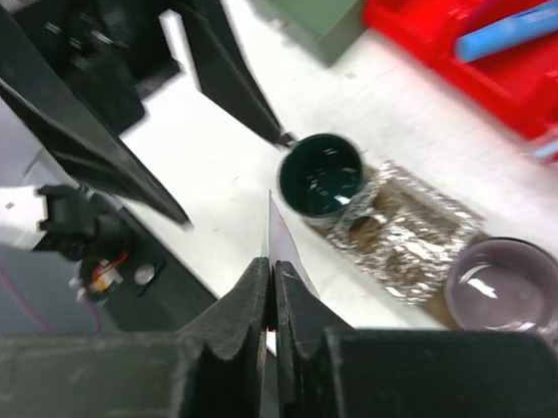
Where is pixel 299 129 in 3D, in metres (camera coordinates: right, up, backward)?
(0.029, 0.109, -0.539)

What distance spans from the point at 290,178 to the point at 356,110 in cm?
16.0

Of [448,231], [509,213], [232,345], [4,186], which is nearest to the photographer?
[232,345]

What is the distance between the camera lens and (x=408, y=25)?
0.459m

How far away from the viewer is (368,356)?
32 mm

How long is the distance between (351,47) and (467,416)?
569mm

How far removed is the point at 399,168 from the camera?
361mm

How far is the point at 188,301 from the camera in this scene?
54.1 centimetres

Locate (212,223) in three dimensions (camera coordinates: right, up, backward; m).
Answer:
(-0.095, -0.021, -0.559)

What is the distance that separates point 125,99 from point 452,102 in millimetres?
385

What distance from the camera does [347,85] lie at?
0.527 meters

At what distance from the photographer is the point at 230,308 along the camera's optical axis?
3.65 inches

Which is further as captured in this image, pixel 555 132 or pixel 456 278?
pixel 555 132

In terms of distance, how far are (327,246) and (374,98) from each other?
20.0 cm

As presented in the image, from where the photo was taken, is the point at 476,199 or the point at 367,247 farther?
the point at 476,199

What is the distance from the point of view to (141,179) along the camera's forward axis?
0.183 meters

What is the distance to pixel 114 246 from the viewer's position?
57.1 cm

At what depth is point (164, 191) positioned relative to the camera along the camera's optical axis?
18.9cm

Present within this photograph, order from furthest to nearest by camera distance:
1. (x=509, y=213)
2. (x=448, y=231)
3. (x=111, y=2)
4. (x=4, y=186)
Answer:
(x=4, y=186), (x=509, y=213), (x=448, y=231), (x=111, y=2)

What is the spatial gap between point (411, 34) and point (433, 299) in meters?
0.301

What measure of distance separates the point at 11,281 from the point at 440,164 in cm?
73.6

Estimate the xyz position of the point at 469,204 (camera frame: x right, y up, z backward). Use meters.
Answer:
(0.209, 0.005, -0.428)

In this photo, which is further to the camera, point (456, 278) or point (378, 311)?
point (378, 311)
